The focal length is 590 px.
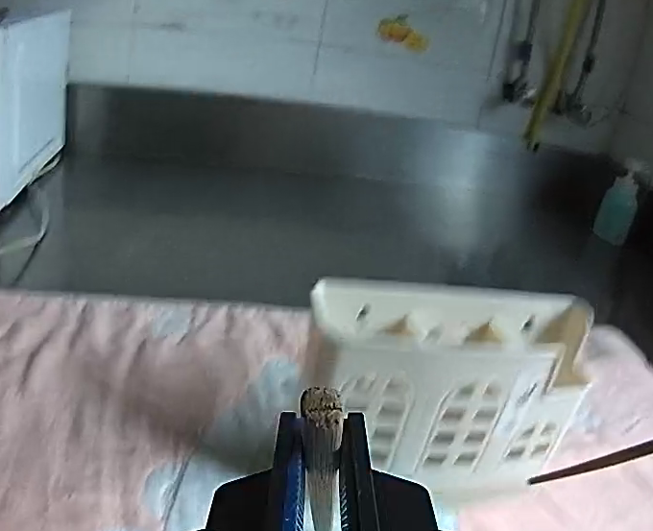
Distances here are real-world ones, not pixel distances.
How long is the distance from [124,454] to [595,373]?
0.477 meters

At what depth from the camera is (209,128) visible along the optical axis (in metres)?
1.032

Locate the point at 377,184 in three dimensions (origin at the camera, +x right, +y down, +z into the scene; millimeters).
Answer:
(95, -149, 1085)

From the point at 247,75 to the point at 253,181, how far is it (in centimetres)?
20.3

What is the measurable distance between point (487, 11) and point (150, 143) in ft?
2.201

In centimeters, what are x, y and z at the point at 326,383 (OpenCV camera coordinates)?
(0.0, 6.7, 33.3)

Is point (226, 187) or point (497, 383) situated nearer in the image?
point (497, 383)

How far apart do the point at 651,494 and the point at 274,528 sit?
1.545ft

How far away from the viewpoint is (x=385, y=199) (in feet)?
3.340

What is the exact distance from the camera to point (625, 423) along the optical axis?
513 millimetres

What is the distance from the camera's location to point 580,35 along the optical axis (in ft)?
3.380

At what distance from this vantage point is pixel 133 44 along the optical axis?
3.139 feet

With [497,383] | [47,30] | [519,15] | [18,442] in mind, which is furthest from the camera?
[519,15]

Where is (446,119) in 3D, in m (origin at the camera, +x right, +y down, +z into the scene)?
(0.230, -0.282, 1.106)

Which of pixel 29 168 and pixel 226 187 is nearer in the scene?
pixel 29 168

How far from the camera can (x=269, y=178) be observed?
1021mm

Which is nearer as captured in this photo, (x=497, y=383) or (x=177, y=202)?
(x=497, y=383)

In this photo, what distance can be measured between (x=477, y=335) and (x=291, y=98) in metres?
0.761

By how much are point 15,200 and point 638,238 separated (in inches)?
43.03

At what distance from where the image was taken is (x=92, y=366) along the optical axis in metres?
0.468

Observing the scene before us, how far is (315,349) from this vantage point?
0.337 m

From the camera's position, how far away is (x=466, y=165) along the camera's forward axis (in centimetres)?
113.5

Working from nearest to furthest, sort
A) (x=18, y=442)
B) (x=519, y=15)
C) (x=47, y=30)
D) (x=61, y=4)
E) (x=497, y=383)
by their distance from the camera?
(x=497, y=383) → (x=18, y=442) → (x=47, y=30) → (x=61, y=4) → (x=519, y=15)
